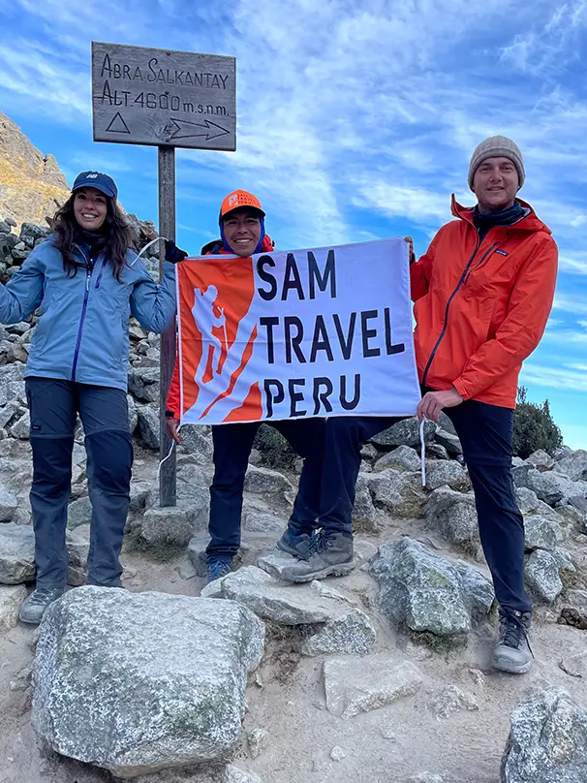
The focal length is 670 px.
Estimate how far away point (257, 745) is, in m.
3.854
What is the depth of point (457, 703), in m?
4.250
